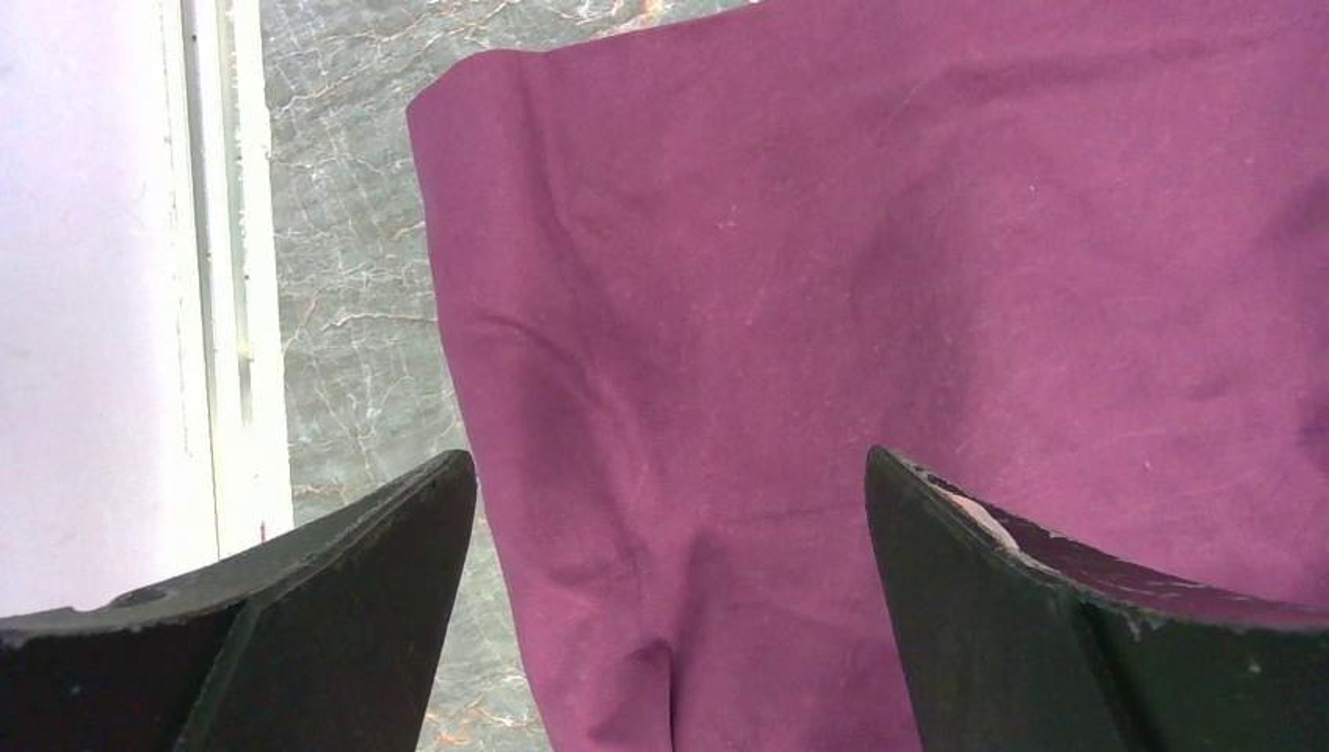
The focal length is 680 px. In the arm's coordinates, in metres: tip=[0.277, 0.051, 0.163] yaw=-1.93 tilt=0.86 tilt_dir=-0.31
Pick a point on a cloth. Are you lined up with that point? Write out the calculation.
Cloth: pixel (828, 227)
Where the gripper would land if lowered straight down: (685, 421)
Error right in the image ≈ 0.050 m
Error up in the image ≈ 0.068 m
Image right, in the arm's axes = (cos(yaw), sin(yaw)) = (cos(-1.93), sin(-1.93)) = (-0.352, -0.936)
Image up, in the arm's axes = (-sin(yaw), cos(yaw)) = (0.936, -0.352)
Move = error right × image right + error up × image up = 0.050 × (-0.352, -0.936) + 0.068 × (0.936, -0.352) = (0.046, -0.071) m
Target = tip + move = (0.277, 0.051) + (0.046, -0.071) = (0.323, -0.020) m
Length of the move = √(0.046² + (-0.071)²) = 0.085 m
Lined up (within 0.02 m)? 0.085 ≥ 0.02, so no
